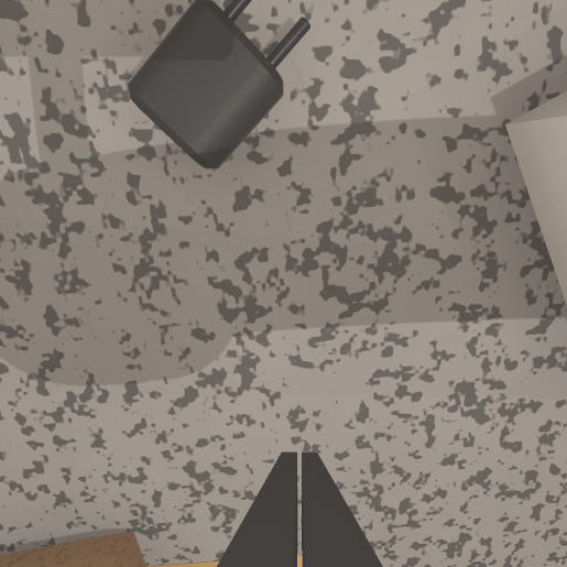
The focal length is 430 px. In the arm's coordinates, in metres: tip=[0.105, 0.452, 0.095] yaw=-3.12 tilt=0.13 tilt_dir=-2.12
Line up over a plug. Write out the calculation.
Plug: pixel (210, 80)
Spot straight below the gripper: (284, 332)
Offset right in the image ≈ -0.023 m
Offset up in the image ≈ 0.096 m
Image right, in the arm's axes = (cos(yaw), sin(yaw)) = (cos(-3.12), sin(-3.12)) = (-1.000, -0.022)
Image up, in the arm's axes = (-sin(yaw), cos(yaw)) = (0.022, -1.000)
Move = offset right · image right + offset up · image up = -0.023 · (-1.000, -0.022) + 0.096 · (0.022, -1.000) = (0.025, -0.095) m
New position = tip + move = (0.105, 0.452) + (0.025, -0.095) = (0.130, 0.357) m
Length of the move = √(0.025² + (-0.095)²) = 0.098 m
Already lined up (within 0.02 m)? 0.098 ≥ 0.02, so no
